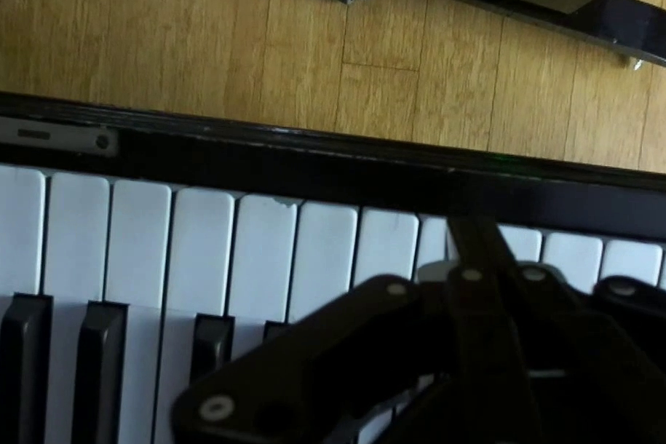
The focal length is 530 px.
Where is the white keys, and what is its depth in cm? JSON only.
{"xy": [323, 251], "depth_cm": 20.5}
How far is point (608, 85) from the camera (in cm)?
94.0
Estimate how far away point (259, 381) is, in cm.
9.1
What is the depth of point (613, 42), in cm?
80.8
